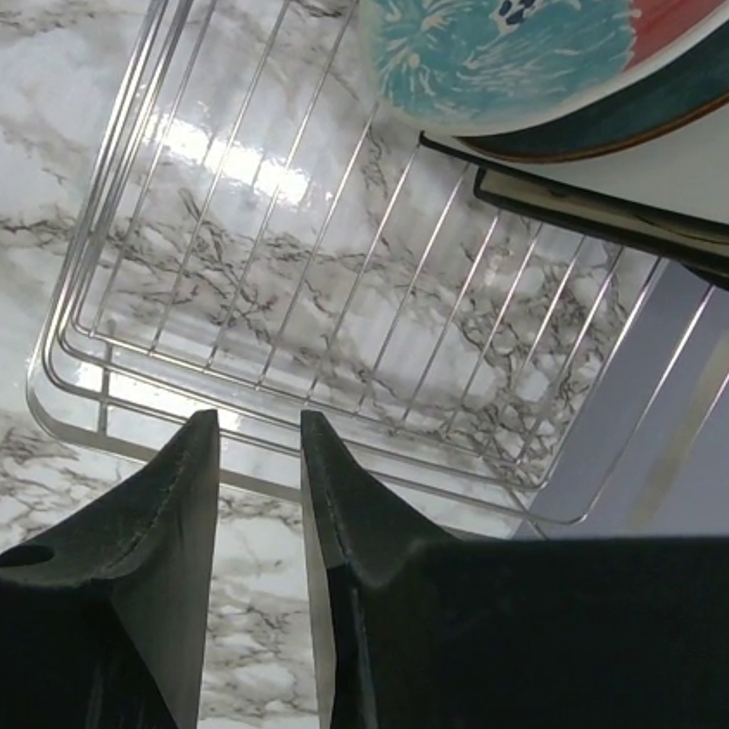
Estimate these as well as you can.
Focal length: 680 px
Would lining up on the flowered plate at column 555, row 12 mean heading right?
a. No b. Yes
b
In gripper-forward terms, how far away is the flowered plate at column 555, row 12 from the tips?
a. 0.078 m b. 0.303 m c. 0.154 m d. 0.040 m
c
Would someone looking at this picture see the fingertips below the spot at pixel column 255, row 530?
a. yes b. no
b
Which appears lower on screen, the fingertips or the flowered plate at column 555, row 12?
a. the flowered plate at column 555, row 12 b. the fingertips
b
